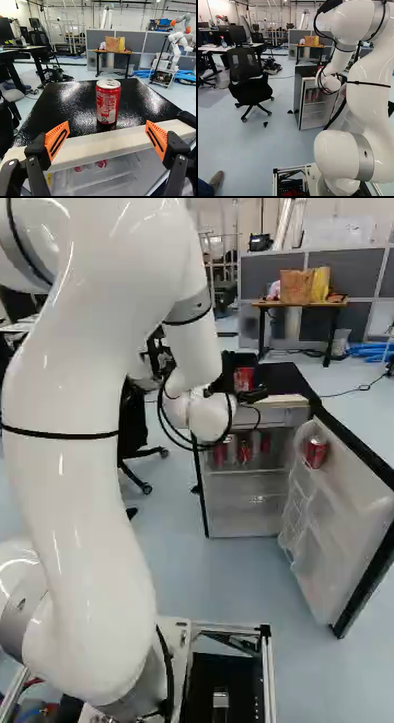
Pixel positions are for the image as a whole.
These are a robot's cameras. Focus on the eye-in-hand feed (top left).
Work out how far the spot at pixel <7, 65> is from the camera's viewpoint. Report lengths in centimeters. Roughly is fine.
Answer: Roughly 168 centimeters from the viewpoint.
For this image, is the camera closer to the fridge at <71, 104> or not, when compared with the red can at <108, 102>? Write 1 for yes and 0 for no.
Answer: 0
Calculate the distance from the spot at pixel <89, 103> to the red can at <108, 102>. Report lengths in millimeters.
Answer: 135 millimeters or so.
